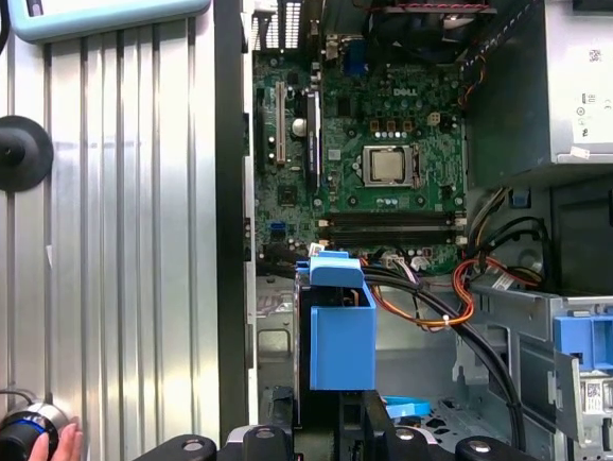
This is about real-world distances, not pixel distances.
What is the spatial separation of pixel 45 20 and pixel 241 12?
27.4cm

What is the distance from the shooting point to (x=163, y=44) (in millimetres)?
475

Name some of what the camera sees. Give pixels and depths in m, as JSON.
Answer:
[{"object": "small black cylinder", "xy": [11, 454], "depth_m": 0.401}]

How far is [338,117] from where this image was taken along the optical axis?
464 millimetres

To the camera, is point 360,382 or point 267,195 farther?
point 267,195

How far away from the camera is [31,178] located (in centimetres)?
45.2

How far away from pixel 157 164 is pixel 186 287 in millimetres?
140

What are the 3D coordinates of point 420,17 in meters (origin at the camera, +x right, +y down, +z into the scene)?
(0.092, -0.171, 0.340)

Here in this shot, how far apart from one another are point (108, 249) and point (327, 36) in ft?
1.07

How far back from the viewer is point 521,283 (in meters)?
0.45

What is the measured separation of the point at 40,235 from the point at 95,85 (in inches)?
6.99

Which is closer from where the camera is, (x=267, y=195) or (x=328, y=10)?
(x=328, y=10)

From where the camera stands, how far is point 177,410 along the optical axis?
451 mm

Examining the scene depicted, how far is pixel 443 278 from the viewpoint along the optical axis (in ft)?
1.51

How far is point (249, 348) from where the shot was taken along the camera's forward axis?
295mm

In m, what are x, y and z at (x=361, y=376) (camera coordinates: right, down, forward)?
(0.017, 0.044, 0.126)

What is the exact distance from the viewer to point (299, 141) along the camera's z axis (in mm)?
455
